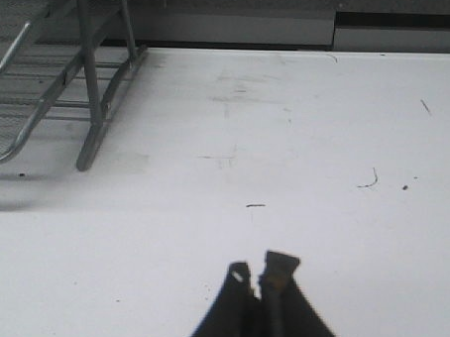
**How far to the side of the end effector does the rack at pixel <12, 60> lie?
A. right by 16.8cm B. left by 16.8cm**
B

**How far must the jaws travel forward to reach the level of the rack at pixel <12, 60>?
A. 24.0cm B. 14.6cm**
A

**To get the rack at pixel <12, 60> straight ahead of the gripper, up or down in its camera view?
A. down B. up**
B

